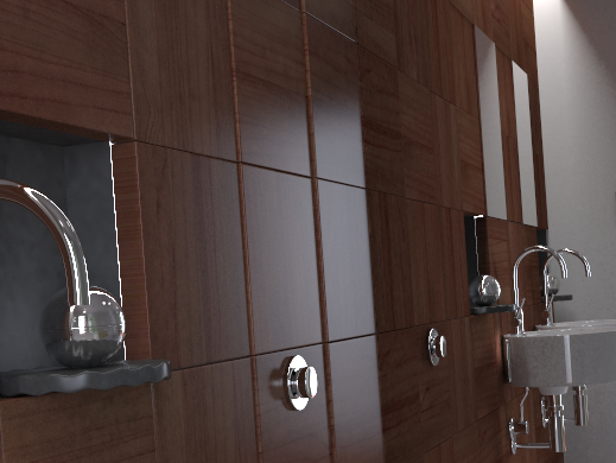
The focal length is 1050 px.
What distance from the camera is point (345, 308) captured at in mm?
2124

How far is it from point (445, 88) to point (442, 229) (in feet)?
0.99

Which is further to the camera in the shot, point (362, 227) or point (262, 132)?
point (362, 227)

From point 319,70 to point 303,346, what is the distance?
56 centimetres

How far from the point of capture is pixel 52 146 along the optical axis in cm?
148

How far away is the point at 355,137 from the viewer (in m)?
2.27

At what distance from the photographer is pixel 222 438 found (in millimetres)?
1607

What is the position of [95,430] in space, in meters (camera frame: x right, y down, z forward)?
(-0.26, 0.25, 1.30)

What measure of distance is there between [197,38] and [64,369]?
2.01 feet

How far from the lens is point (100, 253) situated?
4.84 feet

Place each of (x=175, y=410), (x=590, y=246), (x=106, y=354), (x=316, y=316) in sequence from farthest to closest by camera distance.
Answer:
(x=590, y=246)
(x=316, y=316)
(x=175, y=410)
(x=106, y=354)

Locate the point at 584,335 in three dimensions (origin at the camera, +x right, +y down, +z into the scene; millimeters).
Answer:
(567, 212, 2120)

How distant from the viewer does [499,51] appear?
2.21 metres

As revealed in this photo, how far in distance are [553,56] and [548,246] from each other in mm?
391

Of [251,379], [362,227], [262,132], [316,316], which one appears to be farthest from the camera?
[362,227]

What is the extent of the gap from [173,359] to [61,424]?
0.91 ft

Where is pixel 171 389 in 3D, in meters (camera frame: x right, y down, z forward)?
(-0.19, 0.22, 1.48)

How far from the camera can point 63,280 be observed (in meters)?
1.47

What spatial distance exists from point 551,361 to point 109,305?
1166 millimetres

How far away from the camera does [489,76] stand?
2.22m

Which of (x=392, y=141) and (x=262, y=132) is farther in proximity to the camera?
(x=392, y=141)

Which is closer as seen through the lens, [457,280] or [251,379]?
[251,379]

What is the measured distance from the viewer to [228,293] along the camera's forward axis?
5.48 ft
